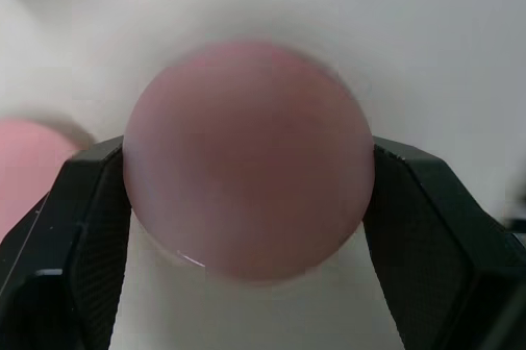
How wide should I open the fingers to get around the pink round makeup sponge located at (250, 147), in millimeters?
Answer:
about 49 mm
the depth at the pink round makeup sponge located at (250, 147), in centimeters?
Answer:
about 7.7 cm
